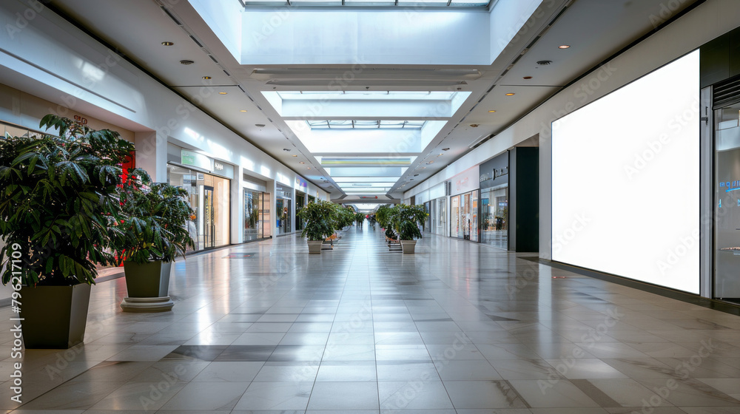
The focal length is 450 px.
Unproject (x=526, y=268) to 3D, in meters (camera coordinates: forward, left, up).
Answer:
(10.49, -3.64, -1.44)

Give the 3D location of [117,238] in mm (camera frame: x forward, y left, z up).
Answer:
(4602, 2576, -321)

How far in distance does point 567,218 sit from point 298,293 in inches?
282

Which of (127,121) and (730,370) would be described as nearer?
(730,370)

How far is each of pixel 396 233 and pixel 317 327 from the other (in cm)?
1409

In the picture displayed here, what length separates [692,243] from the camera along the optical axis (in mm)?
6609

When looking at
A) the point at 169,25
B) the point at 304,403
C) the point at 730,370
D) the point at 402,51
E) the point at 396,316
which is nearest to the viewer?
the point at 304,403

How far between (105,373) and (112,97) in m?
6.67

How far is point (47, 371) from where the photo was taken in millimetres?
3496

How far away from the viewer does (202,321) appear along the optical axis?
522 cm

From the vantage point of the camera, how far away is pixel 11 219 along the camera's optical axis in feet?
12.5

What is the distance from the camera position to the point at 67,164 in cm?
393

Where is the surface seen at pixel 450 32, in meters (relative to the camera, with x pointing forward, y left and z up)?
(9.22, -1.64, 3.56)

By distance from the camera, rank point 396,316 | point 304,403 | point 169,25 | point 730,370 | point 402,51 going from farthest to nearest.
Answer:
point 402,51 → point 169,25 → point 396,316 → point 730,370 → point 304,403

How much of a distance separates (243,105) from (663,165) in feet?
33.9

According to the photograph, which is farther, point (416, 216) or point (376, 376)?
point (416, 216)

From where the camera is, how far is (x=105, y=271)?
961cm

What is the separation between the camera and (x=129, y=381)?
3.32 meters

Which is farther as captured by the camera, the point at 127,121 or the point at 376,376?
the point at 127,121

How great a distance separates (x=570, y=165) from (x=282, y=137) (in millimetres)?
11158

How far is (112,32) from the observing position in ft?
25.9

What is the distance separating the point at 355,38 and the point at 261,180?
1584 centimetres

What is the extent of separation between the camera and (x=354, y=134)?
2020 centimetres
